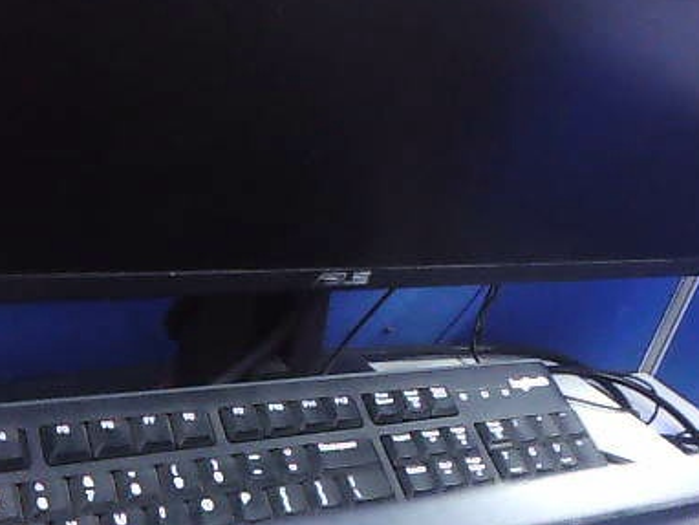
Query: how far away is point <103, 487> from the camera in this shot
In millimeters, please.
Result: 346mm
Query: Depth-wise, which is further back, point <538, 235> or point <462, 337>?
Result: point <462, 337>
Query: Work out whether point <509, 403> or point <350, 438> is the more distant one.
Result: point <509, 403>
Query: So how far away from us is point <548, 247> in this picture in millimeters?
Result: 433mm
Query: camera to point <365, 482> distance pls
In millimeters, please.
Result: 403mm
